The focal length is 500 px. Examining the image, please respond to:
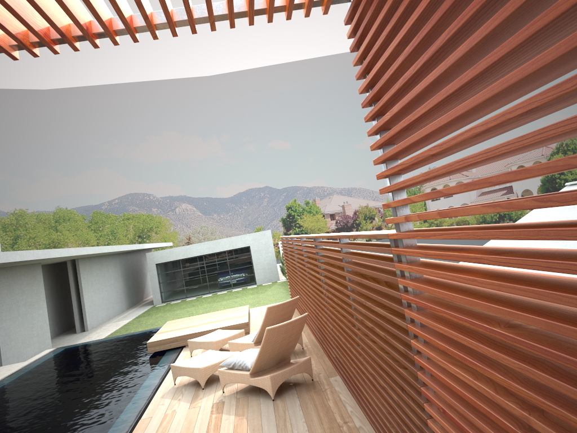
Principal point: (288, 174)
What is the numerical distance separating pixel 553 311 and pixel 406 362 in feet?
5.40

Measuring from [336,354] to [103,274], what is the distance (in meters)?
20.1

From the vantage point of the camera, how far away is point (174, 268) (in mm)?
26843

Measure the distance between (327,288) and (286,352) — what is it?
1.07 meters

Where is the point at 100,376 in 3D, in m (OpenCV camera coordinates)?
(-3.26, 3.49, 8.61)

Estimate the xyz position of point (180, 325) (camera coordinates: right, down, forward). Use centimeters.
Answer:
(-242, 337, 1116)

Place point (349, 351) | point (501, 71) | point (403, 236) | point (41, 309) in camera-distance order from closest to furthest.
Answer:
point (501, 71)
point (403, 236)
point (349, 351)
point (41, 309)

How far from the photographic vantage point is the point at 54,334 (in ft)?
67.4

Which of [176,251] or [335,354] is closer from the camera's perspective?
[335,354]

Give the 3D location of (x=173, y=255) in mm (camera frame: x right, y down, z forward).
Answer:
(-6168, 4355, 26784)

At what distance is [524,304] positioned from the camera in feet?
5.35

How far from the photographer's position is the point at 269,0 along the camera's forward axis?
8.71ft

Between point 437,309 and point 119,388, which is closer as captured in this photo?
point 437,309

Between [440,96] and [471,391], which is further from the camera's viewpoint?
[471,391]

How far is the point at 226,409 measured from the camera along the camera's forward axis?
5697 mm

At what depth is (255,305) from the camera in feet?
61.0

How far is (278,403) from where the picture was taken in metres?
5.53

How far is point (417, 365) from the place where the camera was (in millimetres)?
2851

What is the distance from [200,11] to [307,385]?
4.74 metres

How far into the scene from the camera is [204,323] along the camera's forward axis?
35.0ft

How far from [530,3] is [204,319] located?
10946 mm

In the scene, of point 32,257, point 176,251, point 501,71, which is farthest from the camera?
point 176,251

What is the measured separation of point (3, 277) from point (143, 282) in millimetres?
17696
